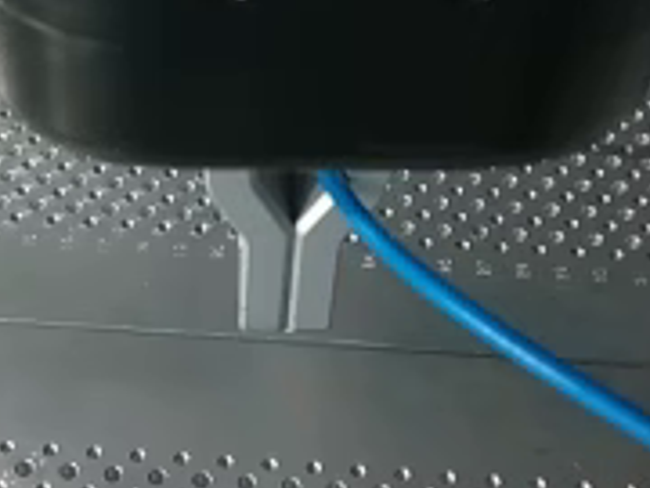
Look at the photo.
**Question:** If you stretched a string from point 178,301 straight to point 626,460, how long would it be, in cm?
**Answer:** 22.4 cm

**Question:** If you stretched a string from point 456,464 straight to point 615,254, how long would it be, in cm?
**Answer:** 16.4 cm

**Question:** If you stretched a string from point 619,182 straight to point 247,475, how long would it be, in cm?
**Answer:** 28.4 cm

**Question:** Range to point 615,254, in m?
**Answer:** 0.603 m

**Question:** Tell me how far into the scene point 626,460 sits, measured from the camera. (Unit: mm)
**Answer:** 520 mm

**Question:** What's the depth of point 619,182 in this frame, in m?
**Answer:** 0.639 m

